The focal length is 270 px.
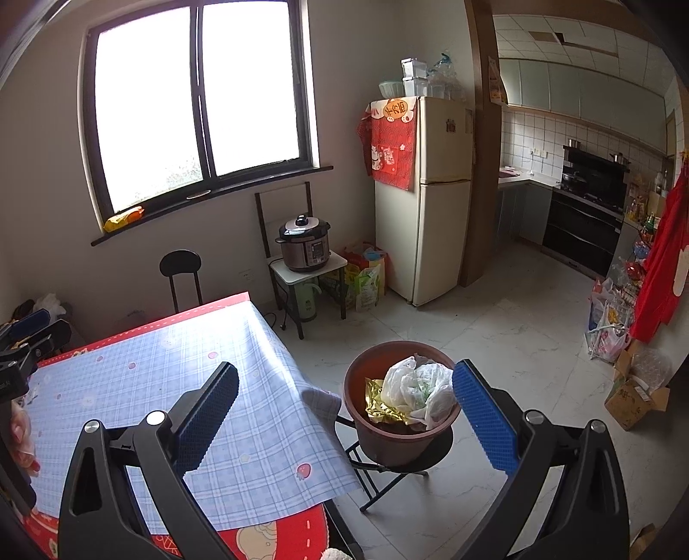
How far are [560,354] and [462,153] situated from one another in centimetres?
146.6

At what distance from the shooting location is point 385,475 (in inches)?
35.25

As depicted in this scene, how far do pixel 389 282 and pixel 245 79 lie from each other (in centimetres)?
177.0

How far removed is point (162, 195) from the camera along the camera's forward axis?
48.30 inches

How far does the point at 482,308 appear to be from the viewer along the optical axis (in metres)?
1.765

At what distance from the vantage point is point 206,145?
1.261 meters

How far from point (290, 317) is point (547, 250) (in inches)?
111.91

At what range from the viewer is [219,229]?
56.68 inches

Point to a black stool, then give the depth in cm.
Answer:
(181, 262), 108.2 cm

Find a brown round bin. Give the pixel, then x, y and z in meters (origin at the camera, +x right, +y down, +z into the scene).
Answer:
(357, 387), at (0.032, 0.225, 0.561)

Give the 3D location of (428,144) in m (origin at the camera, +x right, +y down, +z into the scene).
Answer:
(0.459, -0.760, 1.226)

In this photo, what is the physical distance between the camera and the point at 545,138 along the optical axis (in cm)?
217.7

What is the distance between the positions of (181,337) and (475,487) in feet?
4.095

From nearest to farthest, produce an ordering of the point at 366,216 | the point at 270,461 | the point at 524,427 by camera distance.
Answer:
the point at 524,427
the point at 270,461
the point at 366,216

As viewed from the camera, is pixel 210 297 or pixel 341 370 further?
pixel 210 297

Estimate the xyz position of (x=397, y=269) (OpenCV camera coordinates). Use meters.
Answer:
(0.385, -0.119, 1.845)

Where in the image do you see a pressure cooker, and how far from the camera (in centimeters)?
[303, 245], 137.3 centimeters

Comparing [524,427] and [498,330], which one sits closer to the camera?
[524,427]

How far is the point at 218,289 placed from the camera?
160.3 cm

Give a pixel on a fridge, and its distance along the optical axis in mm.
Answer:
(435, 194), 1405 mm

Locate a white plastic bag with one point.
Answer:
(420,387)

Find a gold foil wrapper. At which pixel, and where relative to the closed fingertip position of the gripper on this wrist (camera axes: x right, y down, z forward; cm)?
(379, 405), offset (7.7, 21.5, 38.9)

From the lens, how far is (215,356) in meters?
0.579
